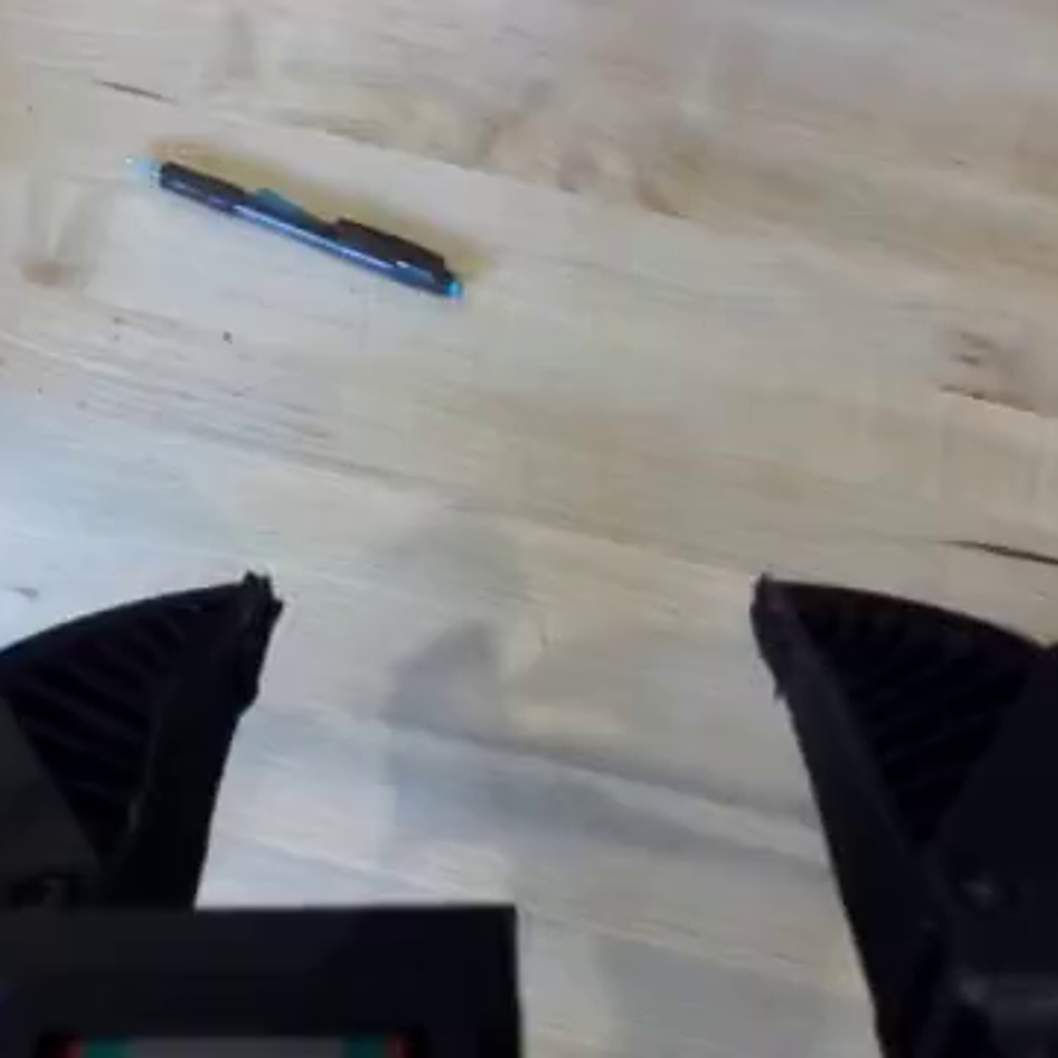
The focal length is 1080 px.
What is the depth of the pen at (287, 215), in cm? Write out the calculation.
True span ~ 13.8 cm
Edges: (149, 161), (458, 283)
Span in the image = sqrt((458 - 149)**2 + (283 - 161)**2) = 332 px
Distance from the camera = focal length * true span / span in the image = 1080 * 13.8 / 332 = 44.9 cm
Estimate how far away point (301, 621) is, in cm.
42.4
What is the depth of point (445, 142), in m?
0.45
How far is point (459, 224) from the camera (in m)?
0.44
